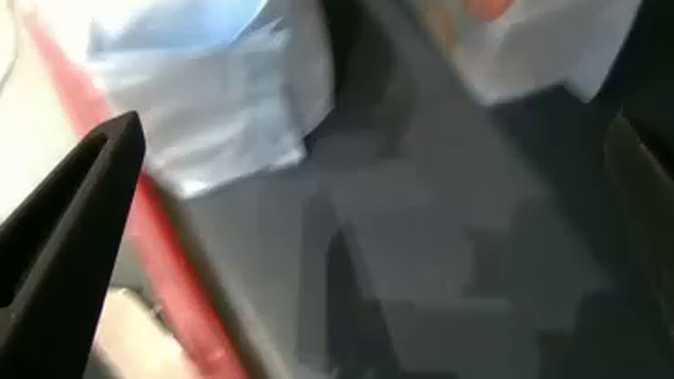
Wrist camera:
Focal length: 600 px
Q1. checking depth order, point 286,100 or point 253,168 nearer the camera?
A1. Point 286,100.

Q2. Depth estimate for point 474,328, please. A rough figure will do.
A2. About 22 cm.

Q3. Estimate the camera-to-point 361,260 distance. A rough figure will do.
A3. About 22 cm.

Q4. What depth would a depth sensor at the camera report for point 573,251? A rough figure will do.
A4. About 22 cm.

